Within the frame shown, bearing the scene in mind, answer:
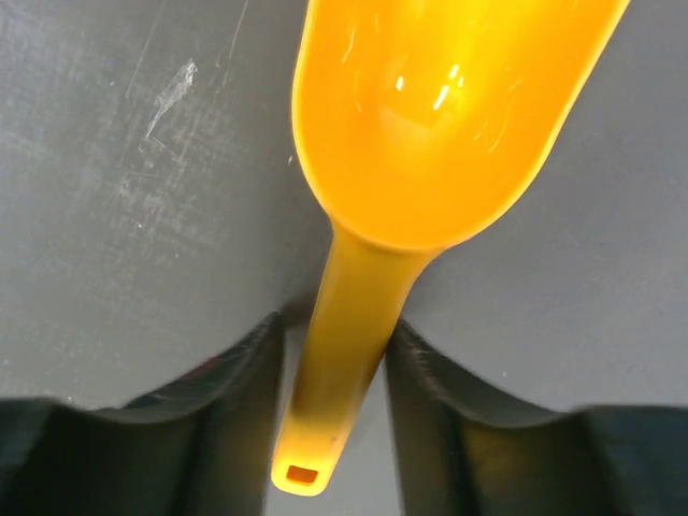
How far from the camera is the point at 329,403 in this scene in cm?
12.4

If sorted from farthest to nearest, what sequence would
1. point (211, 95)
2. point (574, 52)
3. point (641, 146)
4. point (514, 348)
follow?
point (514, 348), point (641, 146), point (211, 95), point (574, 52)

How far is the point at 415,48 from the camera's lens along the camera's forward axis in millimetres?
95

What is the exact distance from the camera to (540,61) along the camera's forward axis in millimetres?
89

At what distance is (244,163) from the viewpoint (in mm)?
130

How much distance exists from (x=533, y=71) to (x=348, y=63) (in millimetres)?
40

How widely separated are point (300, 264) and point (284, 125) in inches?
1.81

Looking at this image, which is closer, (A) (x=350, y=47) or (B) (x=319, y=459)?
(A) (x=350, y=47)

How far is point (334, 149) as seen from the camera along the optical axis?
9.7cm

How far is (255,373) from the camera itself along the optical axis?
96mm

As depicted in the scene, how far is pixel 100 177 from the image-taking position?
5.00 inches

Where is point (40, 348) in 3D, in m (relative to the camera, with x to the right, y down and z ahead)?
(-0.106, 0.030, 0.146)

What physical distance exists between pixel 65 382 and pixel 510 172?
0.536 feet

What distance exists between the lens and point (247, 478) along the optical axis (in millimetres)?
97

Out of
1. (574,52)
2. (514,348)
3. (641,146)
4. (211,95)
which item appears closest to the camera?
(574,52)

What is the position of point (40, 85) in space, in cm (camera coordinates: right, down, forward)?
(-8.5, -4.9, 11.6)

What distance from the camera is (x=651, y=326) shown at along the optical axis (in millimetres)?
171

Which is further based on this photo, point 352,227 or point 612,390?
point 612,390

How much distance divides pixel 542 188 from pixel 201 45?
117 millimetres

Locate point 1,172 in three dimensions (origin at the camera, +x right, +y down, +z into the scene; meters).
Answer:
(-0.102, -0.026, 0.124)

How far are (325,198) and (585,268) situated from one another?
114 millimetres

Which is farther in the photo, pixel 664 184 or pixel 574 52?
pixel 664 184

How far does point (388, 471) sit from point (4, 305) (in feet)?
0.526
